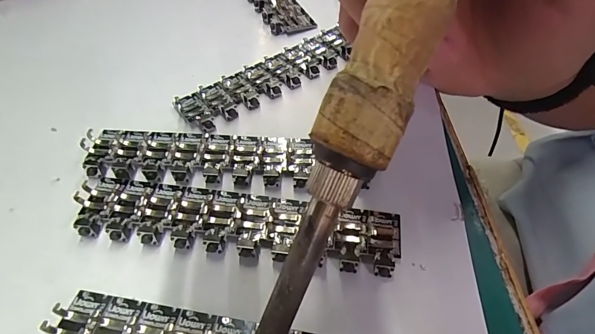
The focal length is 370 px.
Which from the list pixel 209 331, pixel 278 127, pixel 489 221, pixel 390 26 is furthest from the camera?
pixel 278 127

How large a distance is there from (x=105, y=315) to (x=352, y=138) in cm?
9.1

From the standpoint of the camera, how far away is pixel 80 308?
115mm

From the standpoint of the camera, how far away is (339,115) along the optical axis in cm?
8.4

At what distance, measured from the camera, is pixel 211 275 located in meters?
0.12

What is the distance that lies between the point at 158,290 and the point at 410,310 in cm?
7.9

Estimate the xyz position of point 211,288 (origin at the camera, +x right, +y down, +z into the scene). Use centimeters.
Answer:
(-2.7, 3.8, 11.9)

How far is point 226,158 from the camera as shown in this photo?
144 millimetres

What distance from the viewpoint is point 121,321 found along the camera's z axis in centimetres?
11.2

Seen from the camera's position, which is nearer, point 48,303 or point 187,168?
point 48,303

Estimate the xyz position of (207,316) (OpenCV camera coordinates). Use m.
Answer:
(-0.027, 0.045, 0.114)

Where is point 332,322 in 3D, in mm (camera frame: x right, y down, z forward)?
(11, 47, 112)

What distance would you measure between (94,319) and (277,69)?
12.0 centimetres

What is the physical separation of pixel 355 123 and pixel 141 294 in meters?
0.09

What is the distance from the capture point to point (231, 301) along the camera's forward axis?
116 millimetres

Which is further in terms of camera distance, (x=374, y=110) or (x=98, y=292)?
(x=98, y=292)

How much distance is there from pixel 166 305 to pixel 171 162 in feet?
0.18

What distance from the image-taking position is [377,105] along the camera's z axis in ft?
0.27

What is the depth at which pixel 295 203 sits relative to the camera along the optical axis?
13.5 centimetres

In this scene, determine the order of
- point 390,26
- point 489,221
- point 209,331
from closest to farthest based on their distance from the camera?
point 390,26 < point 209,331 < point 489,221

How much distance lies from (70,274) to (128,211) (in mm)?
26

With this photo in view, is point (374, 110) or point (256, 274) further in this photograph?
point (256, 274)

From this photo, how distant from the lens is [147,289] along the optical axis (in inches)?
4.71
